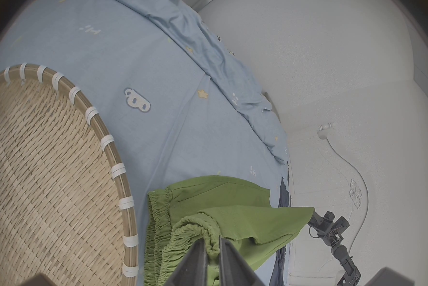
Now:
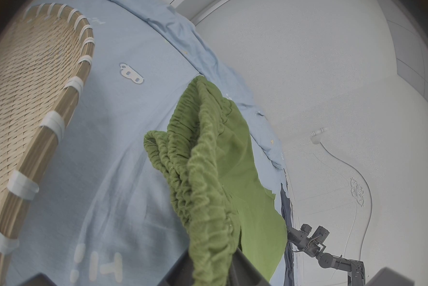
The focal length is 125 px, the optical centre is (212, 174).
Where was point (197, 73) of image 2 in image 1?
[204, 75]
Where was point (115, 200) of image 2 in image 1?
[145, 227]
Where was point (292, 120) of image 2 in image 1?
[301, 110]
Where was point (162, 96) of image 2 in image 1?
[169, 120]
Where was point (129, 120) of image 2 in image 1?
[144, 158]
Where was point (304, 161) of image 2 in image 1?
[307, 155]
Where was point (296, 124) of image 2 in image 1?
[304, 115]
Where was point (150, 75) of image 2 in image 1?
[156, 97]
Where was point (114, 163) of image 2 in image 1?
[140, 200]
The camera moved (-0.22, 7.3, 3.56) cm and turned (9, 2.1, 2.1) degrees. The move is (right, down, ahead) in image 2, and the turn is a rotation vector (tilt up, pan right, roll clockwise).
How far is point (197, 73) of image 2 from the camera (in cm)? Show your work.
Same point in image 1: (204, 75)
Lens distortion: too large to triangulate
Estimated depth ~ 33.8 cm
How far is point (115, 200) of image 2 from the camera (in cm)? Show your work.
Same point in image 1: (145, 227)
Lens distortion: too large to triangulate
Estimated depth ~ 9.6 cm
